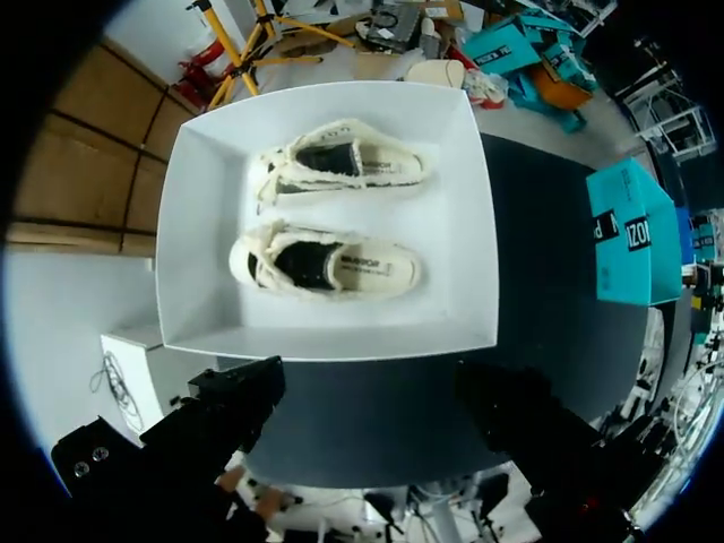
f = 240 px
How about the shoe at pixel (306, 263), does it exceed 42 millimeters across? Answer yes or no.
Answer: yes
